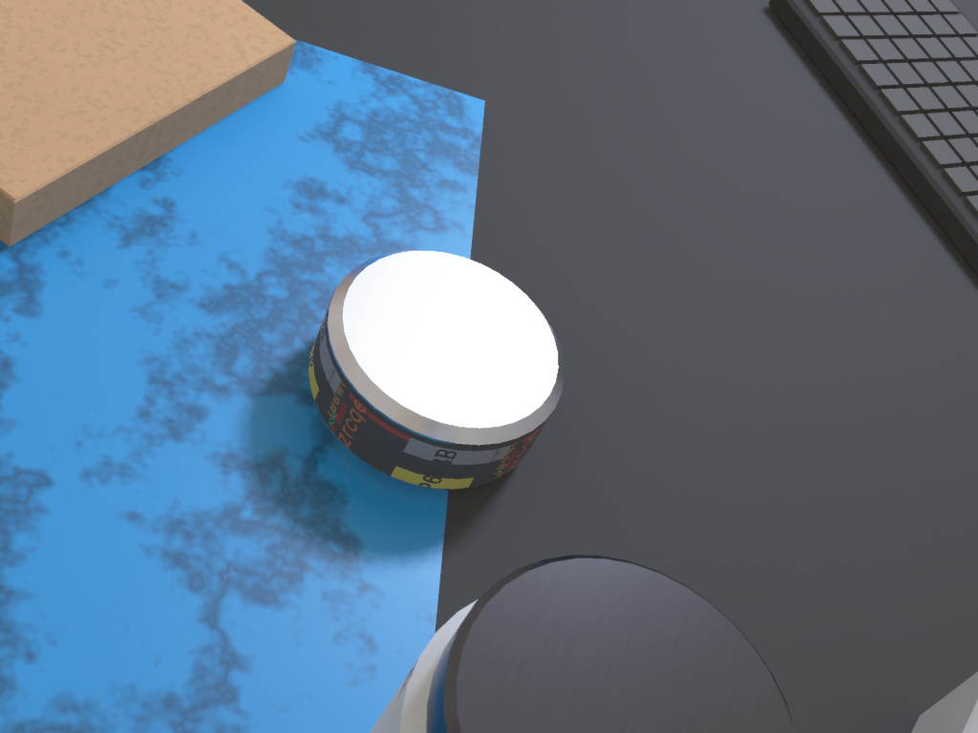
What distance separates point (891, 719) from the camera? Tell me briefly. Point (891, 719) sits about 47.3 cm away.
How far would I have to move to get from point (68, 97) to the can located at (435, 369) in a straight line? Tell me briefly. Straight line: 16.9 cm.
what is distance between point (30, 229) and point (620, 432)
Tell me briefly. It's about 22.3 cm.
